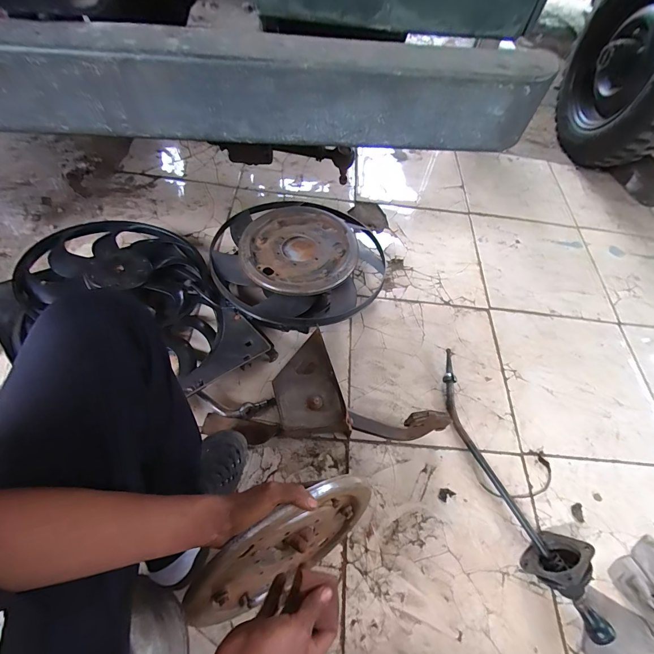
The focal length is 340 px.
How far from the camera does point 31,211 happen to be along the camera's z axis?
34.04 inches

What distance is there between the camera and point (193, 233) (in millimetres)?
947

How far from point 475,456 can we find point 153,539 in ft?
2.116

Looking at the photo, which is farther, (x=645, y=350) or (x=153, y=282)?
(x=645, y=350)

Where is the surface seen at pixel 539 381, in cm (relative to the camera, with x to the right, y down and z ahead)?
(52.5, 13.3, 84.0)

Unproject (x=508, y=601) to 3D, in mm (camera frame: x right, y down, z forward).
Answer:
(331, 500, 621)

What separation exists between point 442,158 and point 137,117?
1028 millimetres

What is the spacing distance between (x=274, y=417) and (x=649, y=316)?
1074mm

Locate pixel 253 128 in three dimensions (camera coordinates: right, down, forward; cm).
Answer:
(-9.5, -25.4, 43.6)

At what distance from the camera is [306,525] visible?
49.5cm

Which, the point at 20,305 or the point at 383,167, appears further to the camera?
the point at 383,167

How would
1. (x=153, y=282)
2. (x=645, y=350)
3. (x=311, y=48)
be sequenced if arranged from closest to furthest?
(x=311, y=48), (x=153, y=282), (x=645, y=350)

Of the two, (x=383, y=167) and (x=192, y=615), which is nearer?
(x=192, y=615)

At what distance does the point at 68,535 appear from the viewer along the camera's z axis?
321 mm

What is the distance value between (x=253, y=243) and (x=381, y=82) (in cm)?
50.1

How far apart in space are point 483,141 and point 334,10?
248mm

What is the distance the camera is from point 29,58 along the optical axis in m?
0.350

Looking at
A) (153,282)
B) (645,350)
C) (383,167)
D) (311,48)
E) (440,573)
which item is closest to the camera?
(311,48)

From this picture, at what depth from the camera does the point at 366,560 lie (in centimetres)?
63.2

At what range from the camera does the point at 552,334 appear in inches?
36.03

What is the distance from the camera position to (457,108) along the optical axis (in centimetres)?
43.0

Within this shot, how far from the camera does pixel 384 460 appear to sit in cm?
72.8

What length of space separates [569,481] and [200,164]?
4.186 feet
